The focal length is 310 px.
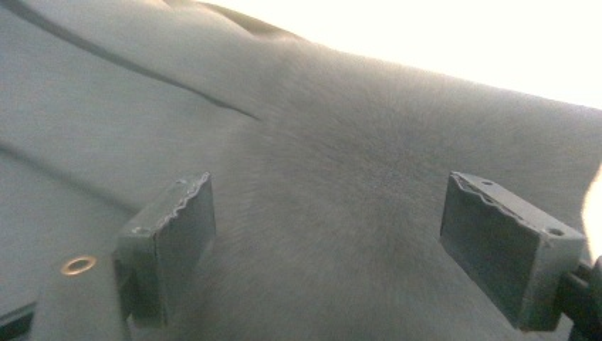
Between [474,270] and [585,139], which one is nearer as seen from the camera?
[474,270]

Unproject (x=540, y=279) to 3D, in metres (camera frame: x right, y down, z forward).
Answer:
(0.049, 0.022, 0.062)

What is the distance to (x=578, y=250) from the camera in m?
0.060

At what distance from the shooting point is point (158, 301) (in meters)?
0.065

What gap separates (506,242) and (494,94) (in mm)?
129

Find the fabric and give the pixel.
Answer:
(320, 162)

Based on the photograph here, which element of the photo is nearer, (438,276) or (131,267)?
(131,267)

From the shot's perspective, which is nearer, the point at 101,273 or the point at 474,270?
the point at 101,273

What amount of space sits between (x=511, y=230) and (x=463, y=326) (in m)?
0.075

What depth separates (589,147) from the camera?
0.154 meters

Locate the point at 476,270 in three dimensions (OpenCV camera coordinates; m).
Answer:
(0.046, 0.026, 0.080)

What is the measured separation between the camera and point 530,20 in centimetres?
18.8

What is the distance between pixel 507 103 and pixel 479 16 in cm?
6.5

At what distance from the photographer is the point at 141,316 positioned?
6.5cm

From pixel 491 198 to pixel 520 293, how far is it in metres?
0.022

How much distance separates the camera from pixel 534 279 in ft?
0.205

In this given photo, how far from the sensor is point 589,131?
0.515ft

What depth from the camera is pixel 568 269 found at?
61 mm
